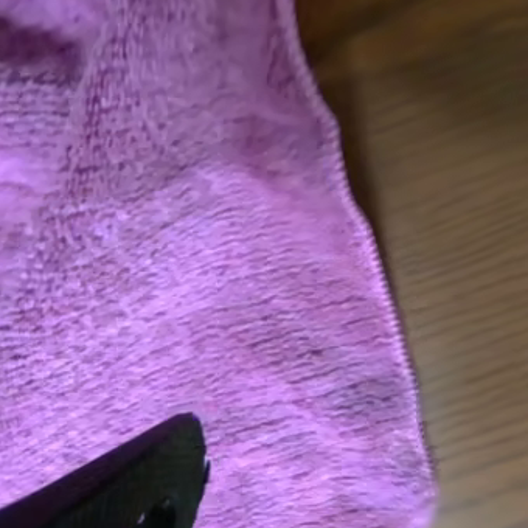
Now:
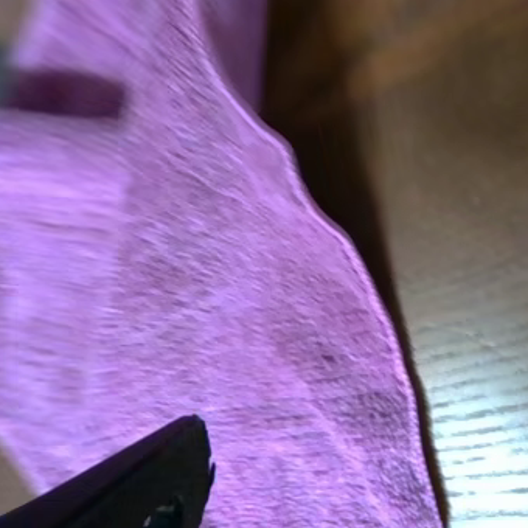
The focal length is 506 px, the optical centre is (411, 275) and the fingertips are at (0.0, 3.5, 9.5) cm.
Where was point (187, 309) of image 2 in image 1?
[126, 321]
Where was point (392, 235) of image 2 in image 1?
[388, 218]
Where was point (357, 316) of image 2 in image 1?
[352, 303]
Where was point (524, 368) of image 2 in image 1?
[513, 332]
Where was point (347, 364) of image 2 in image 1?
[338, 355]
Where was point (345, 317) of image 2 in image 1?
[337, 307]
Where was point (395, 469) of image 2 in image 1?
[397, 449]
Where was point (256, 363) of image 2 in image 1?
[214, 373]
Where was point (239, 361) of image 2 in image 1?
[188, 373]
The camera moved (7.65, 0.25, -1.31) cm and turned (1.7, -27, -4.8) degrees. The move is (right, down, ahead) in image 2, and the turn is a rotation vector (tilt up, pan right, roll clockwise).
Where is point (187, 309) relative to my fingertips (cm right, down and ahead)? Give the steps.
In image 1: (126, 321)
Lens distortion: small
With the camera's turn undone = (126, 321) rotated by (-1.7, 27, 4.8) degrees = (386, 318)
Parallax in x = 386 - 187 = 199 px
Pixels from centre = 386 - 411 = -25 px
Depth = (focal length × move right - pixels from centre × move ahead) / parallax = (506 × 7.65 - (-25) × (-1.31)) / 199 = (3870.9 - 32.75) / 199 = 3838.15 / 199 = 19.3 cm
Right of the camera = (x - centre x) × depth / focal length = (187 - 411) × 19.3 / 506 = -8.5 cm
Down from the camera = (y - centre y) × depth / focal length = (309 - 275) × 19.3 / 506 = 1.3 cm
Offset = (right, down, depth) - fingertips = (-8.5, 1.3, 19.3) - (0.0, 3.5, 9.5) = (-8.5, -2.2, 9.8) cm
If I closed now, would that point be between the fingertips? no
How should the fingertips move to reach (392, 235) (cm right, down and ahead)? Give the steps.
In image 1: (388, 218)
Lens distortion: small
With the camera's turn undone = (388, 218) rotated by (-1.7, 27, 4.8) degrees = (645, 237)
Parallax in x = 645 - 392 = 253 px
Pixels from centre = 645 - 411 = 234 px
Depth = (focal length × move right - pixels from centre × move ahead) / parallax = (506 × 7.65 - 234 × (-1.31)) / 253 = (3870.9 - (-306.54)) / 253 = 4177.44 / 253 = 16.5 cm
Right of the camera = (x - centre x) × depth / focal length = (392 - 411) × 16.5 / 506 = -0.6 cm
Down from the camera = (y - centre y) × depth / focal length = (235 - 275) × 16.5 / 506 = -1.3 cm
Offset = (right, down, depth) - fingertips = (-0.6, -1.3, 16.5) - (0.0, 3.5, 9.5) = (-0.6, -4.8, 7.0) cm
If I closed now, would that point be between the fingertips? no
